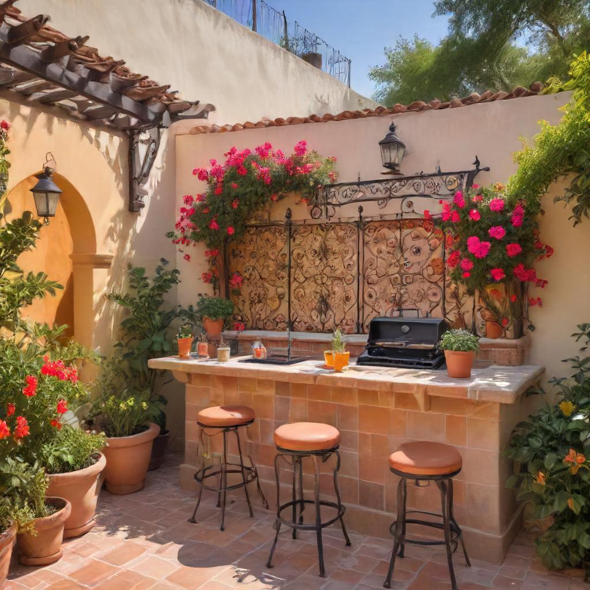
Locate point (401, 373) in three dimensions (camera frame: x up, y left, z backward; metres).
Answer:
(-0.65, -0.88, -4.57)

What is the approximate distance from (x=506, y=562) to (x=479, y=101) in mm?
4012

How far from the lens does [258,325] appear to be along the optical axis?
6.48m

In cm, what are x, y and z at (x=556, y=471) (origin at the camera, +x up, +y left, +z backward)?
(-123, -182, -386)

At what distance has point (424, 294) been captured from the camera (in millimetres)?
5562

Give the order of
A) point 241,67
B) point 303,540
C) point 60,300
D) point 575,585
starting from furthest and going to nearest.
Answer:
point 241,67 → point 60,300 → point 303,540 → point 575,585

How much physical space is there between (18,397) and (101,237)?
240 cm

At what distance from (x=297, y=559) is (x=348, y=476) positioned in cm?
85

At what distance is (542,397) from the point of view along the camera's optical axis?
4.91 m

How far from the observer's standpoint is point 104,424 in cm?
565

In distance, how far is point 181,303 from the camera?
6.90 metres

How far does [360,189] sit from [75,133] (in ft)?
9.70

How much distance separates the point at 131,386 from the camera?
6160 mm

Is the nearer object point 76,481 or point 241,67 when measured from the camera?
point 76,481

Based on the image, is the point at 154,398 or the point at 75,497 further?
the point at 154,398

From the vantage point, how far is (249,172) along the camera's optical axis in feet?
20.2

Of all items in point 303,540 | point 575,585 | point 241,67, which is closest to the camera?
point 575,585

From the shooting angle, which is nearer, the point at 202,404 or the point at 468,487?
the point at 468,487

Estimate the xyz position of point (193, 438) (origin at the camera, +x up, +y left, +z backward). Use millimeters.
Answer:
(-1464, 1030, -5660)

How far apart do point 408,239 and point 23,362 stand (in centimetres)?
367

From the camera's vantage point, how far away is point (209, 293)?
675cm

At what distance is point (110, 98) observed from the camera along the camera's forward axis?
17.1ft

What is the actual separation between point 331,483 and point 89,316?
306 centimetres
